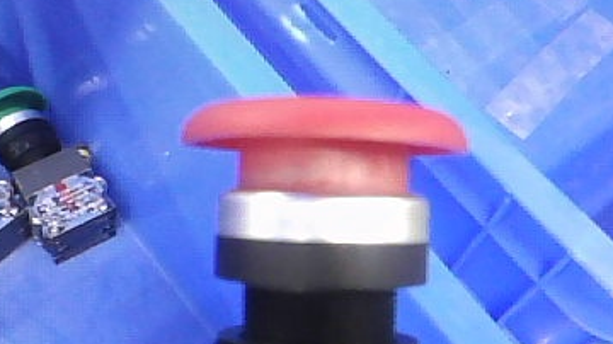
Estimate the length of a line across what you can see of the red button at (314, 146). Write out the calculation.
Physical span ≈ 3.5 cm
Opposite edges: (201, 146), (465, 146)
Span in pixels = 465 - 201 = 264 px
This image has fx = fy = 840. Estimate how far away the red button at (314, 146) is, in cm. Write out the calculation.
Depth = focal length * physical span / span in pixels = 840 * 3.5 / 264 = 11.1 cm
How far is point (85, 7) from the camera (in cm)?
31.9
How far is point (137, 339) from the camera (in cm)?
38.6
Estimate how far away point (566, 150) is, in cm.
49.5
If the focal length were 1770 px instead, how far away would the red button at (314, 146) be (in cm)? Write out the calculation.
Depth = focal length * physical span / span in pixels = 1770 * 3.5 / 264 = 23.5 cm
